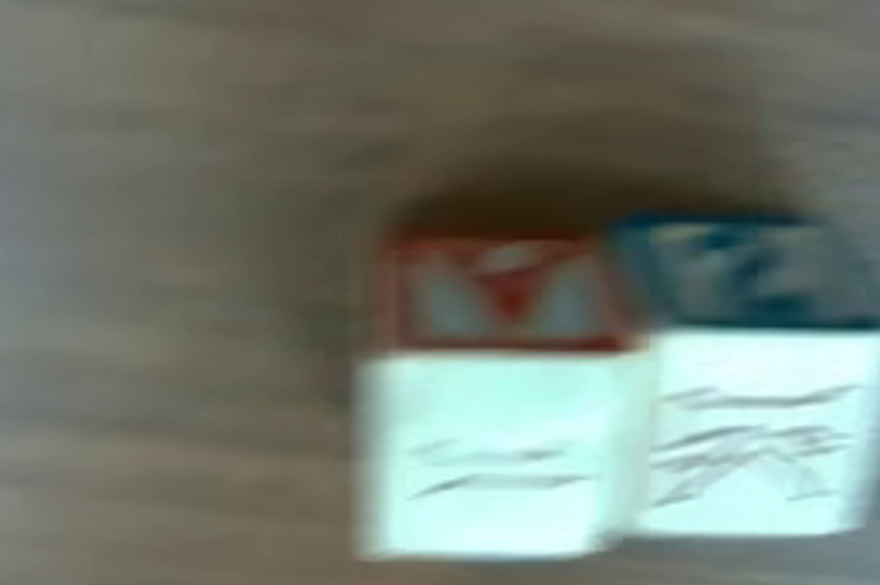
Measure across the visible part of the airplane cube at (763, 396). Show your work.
True span ≈ 4.0 cm
Edge pixels: (763, 218), (763, 532)
Span in the image = 532 - 218 = 314 px
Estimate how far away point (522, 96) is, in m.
0.140
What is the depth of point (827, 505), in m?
0.134
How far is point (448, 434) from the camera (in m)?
0.125
